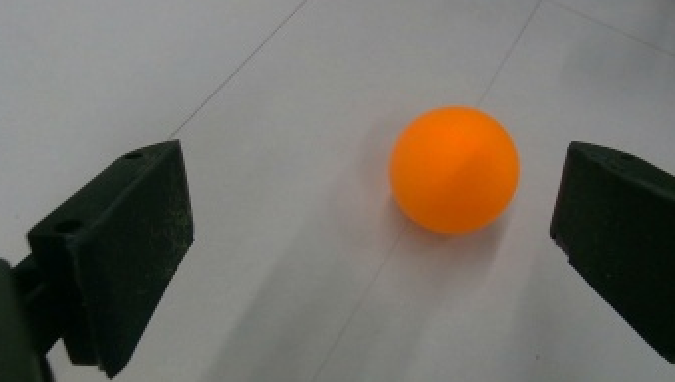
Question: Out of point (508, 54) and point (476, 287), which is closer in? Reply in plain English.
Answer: Point (476, 287) is the nearer one.

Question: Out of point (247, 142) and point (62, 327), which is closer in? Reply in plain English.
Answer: Point (62, 327) is the nearer one.

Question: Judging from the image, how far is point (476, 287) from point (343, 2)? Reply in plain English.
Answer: approx 5.6 in

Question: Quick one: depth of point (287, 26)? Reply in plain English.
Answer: It's roughly 7.6 in from the lens.

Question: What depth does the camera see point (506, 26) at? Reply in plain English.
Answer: The depth is 7.9 in.

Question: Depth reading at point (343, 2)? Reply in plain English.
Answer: Estimated at 8.0 in.

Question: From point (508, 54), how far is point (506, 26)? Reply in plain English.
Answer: Estimated: 0.7 in.

